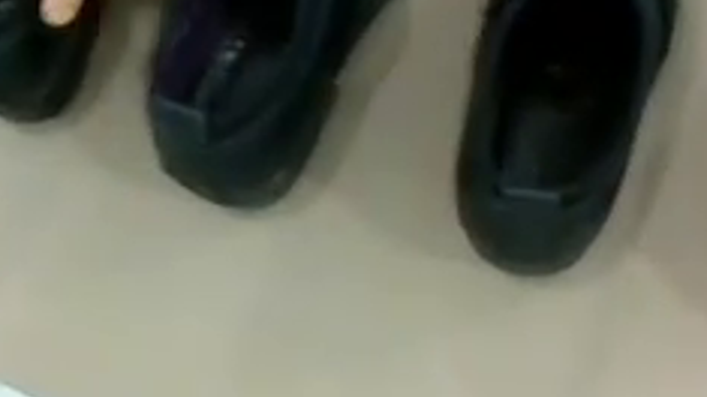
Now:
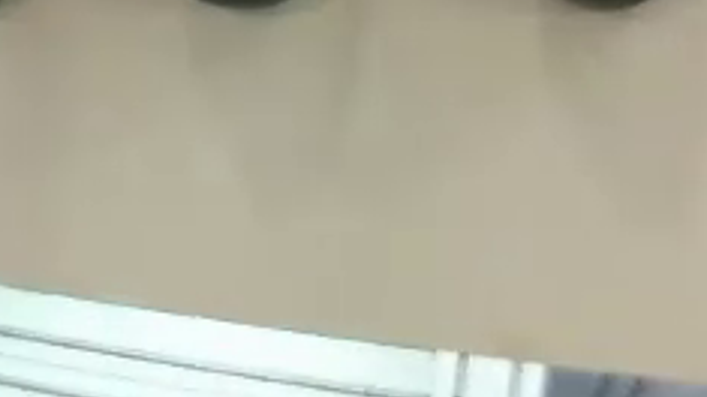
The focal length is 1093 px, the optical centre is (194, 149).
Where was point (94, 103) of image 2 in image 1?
[351, 329]
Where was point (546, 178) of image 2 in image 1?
out of view
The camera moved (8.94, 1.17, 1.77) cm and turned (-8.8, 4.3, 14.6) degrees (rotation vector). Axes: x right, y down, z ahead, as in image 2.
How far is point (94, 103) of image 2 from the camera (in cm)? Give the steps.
In image 1: (351, 329)
Lens distortion: small
Without the rotation = (351, 329) rotated by (8.8, -4.3, -14.6) degrees = (286, 126)
Disparity in x = 286 − 94 = 192 px
Pixels from centre = 286 − 194 = 92 px
Depth = (focal length × move right − pixels from centre × move ahead) / disparity = (1093 × 8.94 − 92 × 1.77) / 192 = (9771.42 − 162.84) / 192 = 9608.58 / 192 = 50.0 cm
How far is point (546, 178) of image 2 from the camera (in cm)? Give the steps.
In image 1: out of view, so can't triangulate
Depth by eye ≈ 44.1 cm
